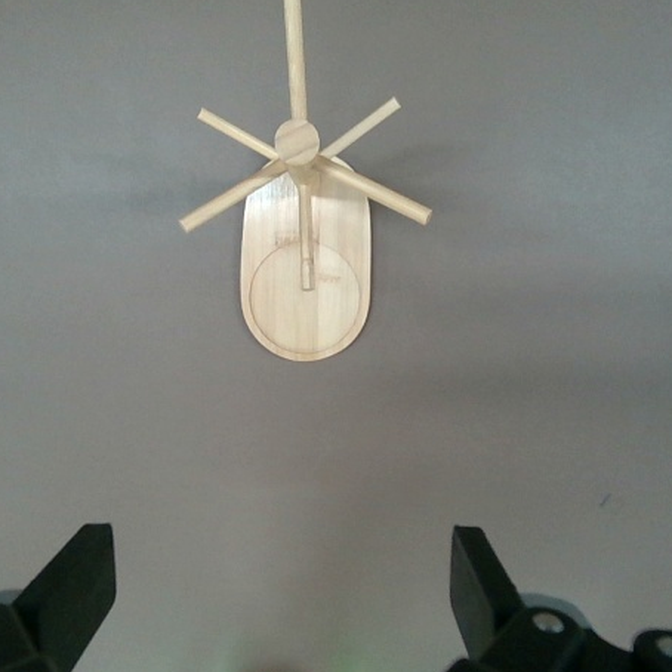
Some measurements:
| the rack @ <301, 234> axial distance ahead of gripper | 425 mm |
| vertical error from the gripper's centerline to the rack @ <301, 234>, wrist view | 135 mm up |
